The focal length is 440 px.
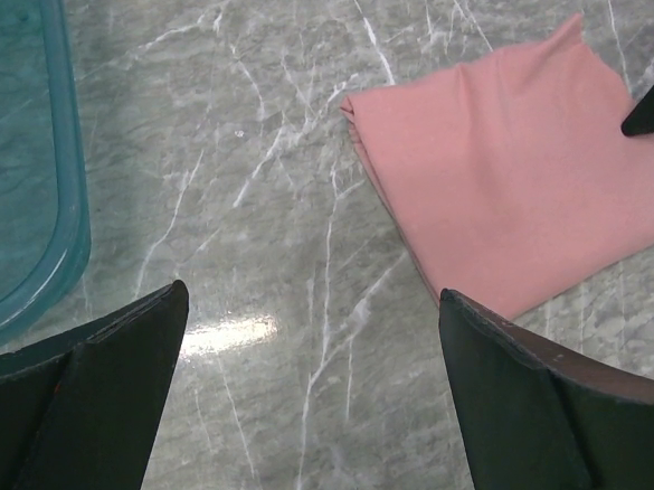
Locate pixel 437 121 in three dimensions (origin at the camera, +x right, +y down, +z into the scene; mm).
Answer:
(93, -103, 365)

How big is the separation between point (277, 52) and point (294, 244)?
18.5 centimetres

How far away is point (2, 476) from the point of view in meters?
0.069

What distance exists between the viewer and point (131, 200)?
34.8 cm

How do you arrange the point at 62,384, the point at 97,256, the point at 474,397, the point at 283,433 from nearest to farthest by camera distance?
the point at 62,384
the point at 474,397
the point at 283,433
the point at 97,256

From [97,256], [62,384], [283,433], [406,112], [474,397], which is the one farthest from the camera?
[406,112]

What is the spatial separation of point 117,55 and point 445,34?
30.5cm

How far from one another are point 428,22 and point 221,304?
331 millimetres

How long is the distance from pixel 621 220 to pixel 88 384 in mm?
408

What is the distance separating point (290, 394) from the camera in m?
0.315

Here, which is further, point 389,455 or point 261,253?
point 261,253

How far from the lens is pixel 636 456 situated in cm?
5.5

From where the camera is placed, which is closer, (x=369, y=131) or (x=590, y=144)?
(x=369, y=131)

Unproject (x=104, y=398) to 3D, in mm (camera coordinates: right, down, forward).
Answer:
(-49, 34, 97)

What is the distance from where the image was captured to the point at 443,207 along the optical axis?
34.6cm

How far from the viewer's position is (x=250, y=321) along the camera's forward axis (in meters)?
0.328

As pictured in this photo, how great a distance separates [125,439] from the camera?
0.350 ft

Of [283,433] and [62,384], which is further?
[283,433]

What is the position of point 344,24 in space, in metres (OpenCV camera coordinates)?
(0.017, -0.211, 0.415)

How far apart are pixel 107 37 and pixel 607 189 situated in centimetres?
46.2

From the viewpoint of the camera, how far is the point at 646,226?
36.5cm

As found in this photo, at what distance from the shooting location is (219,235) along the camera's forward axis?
13.59 inches

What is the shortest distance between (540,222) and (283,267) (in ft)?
0.711
